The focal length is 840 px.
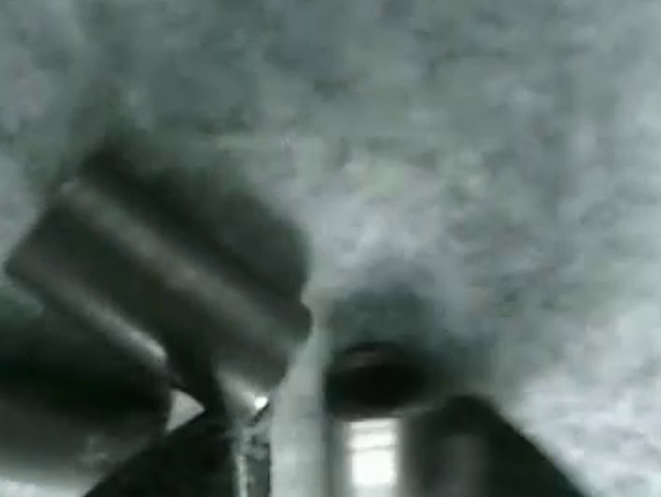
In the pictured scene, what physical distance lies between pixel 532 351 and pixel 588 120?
1.26 inches

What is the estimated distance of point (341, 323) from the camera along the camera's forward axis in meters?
0.11

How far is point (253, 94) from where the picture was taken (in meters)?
0.10

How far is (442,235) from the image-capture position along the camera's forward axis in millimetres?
107

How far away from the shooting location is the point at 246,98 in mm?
101

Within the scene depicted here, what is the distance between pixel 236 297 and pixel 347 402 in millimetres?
20

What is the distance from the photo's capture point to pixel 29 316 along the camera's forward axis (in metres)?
0.11

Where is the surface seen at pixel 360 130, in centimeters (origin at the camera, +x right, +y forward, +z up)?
(0.4, 10.2, 1.4)

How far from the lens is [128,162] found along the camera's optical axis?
0.10 metres

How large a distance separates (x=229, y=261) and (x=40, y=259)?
2.2cm

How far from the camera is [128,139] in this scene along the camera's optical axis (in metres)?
0.10

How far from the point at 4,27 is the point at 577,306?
7.9 centimetres

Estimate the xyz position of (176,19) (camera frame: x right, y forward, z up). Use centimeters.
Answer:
(-1.8, 9.8, 2.6)

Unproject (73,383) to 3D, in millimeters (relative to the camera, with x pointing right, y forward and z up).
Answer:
(-35, 116, -18)

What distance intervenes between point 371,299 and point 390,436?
0.71 inches

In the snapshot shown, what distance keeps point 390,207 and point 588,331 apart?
3.2 cm

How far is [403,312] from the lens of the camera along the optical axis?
4.41 inches

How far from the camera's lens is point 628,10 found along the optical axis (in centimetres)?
9.6
